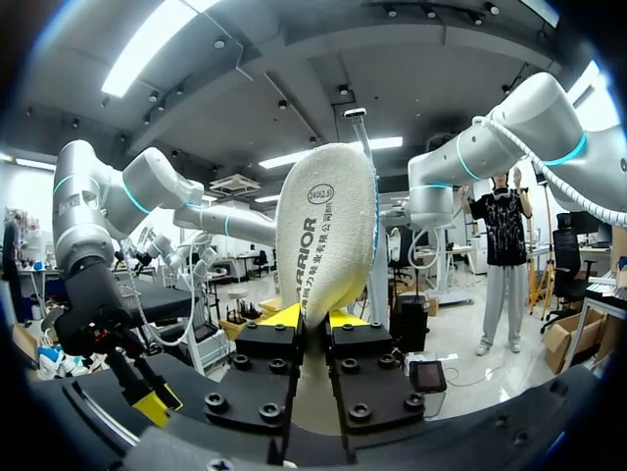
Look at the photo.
Point (x=298, y=170) sits 0.12 m from the camera.
Taking depth into account, the insole at (x=329, y=235) and point (x=267, y=60) are 2.34 m apart.
Between point (x=322, y=198) and point (x=278, y=63), the distance is 2.33 m.
Point (x=298, y=170) and point (x=257, y=317) are 2.48 m apart.
